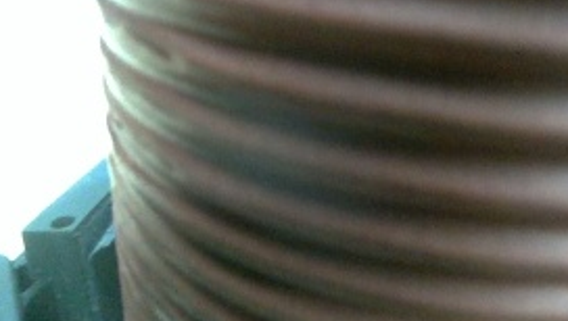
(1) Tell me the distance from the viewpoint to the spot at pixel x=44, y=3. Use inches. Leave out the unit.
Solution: 16.4
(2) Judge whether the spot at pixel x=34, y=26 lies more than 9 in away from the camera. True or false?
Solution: True.
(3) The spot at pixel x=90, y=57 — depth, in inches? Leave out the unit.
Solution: 15.4
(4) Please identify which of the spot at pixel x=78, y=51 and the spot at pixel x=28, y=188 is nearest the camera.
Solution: spot at pixel x=28, y=188
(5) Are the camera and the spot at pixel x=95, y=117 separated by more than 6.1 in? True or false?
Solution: True.
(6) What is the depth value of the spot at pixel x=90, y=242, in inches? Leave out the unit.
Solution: 3.0
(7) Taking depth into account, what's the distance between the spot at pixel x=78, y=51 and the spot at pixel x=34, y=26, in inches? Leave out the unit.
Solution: 1.7
